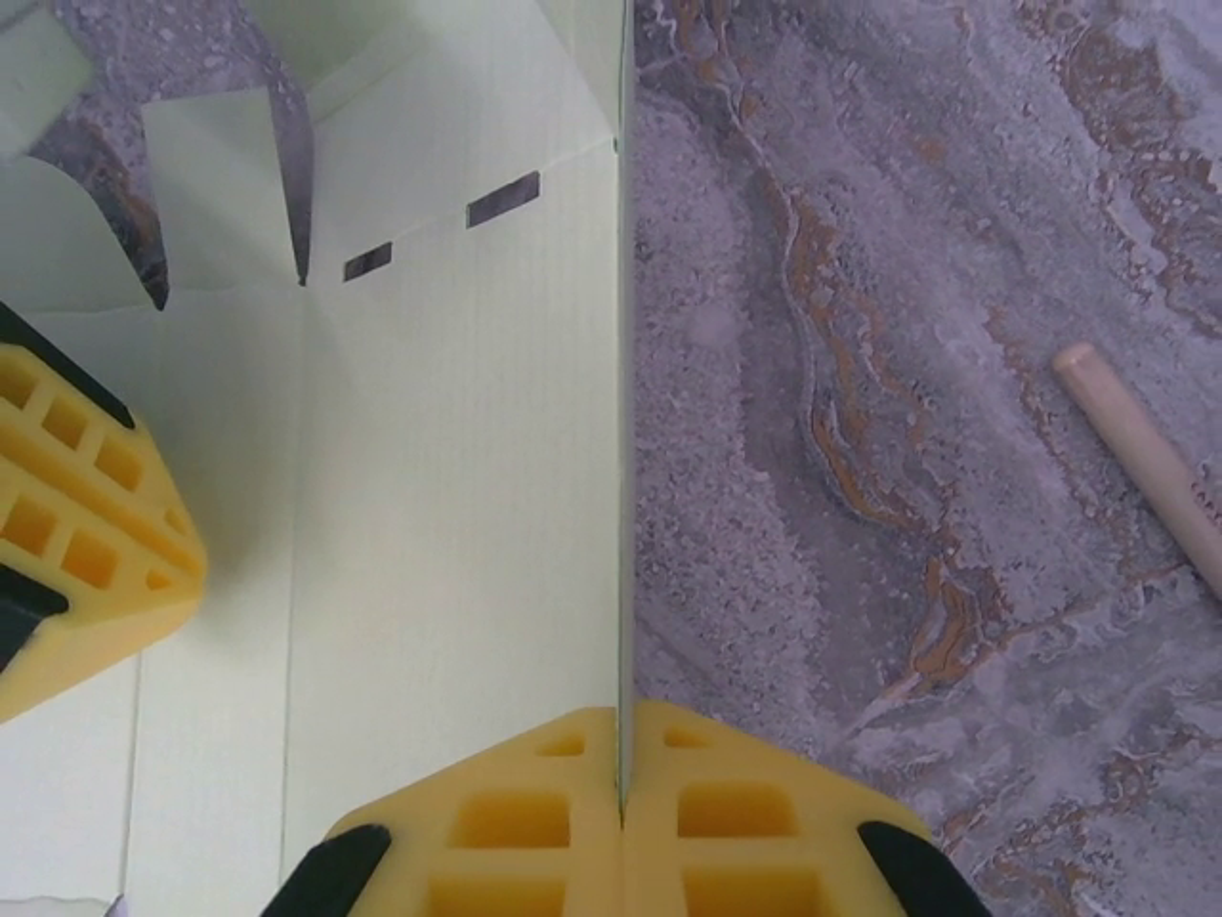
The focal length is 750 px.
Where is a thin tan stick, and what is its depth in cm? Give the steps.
Location: (1148, 459)
Endpoints: (1135, 480), (1178, 449)
Size in pixels = sqrt((1178 - 1135)^2 + (480 - 449)^2) = 53 px
Real size ≈ 1.2 cm
Distance = focal length * real size / size in pixels = 750 * 1.2 / 53 = 17.0 cm
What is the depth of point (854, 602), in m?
0.177
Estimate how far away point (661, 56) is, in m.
0.199
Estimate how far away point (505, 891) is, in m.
0.059
